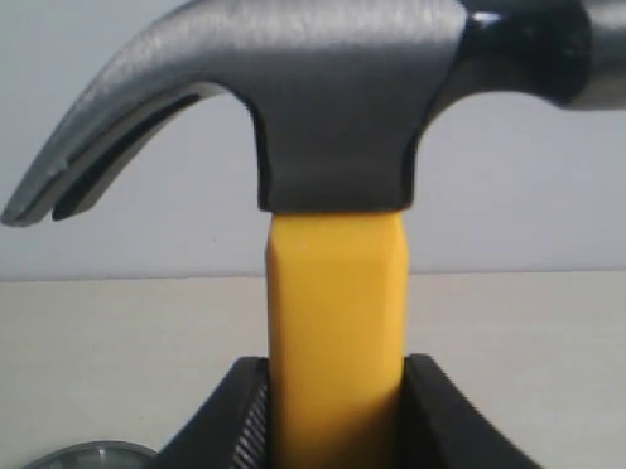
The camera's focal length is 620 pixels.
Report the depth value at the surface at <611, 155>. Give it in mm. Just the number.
413
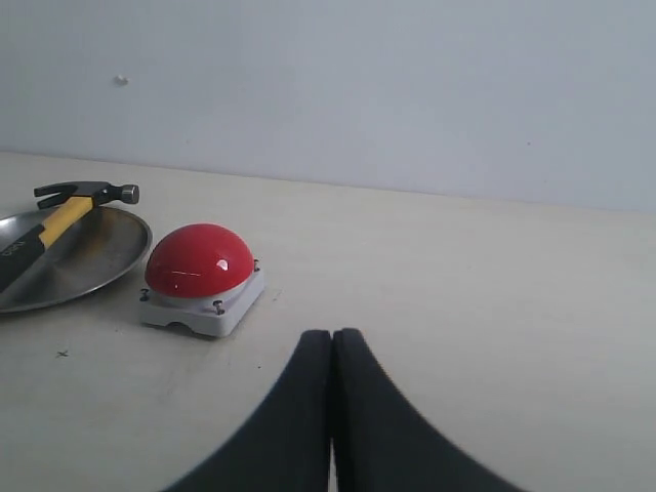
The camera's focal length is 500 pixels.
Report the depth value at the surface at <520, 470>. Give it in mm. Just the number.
320
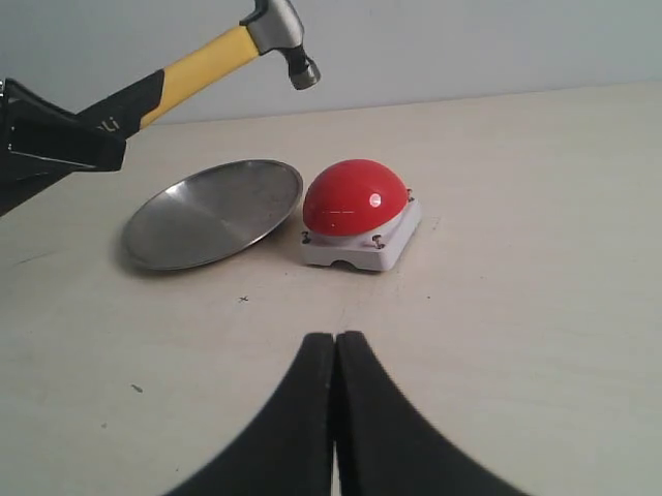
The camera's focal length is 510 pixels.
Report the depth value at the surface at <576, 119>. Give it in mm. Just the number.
554
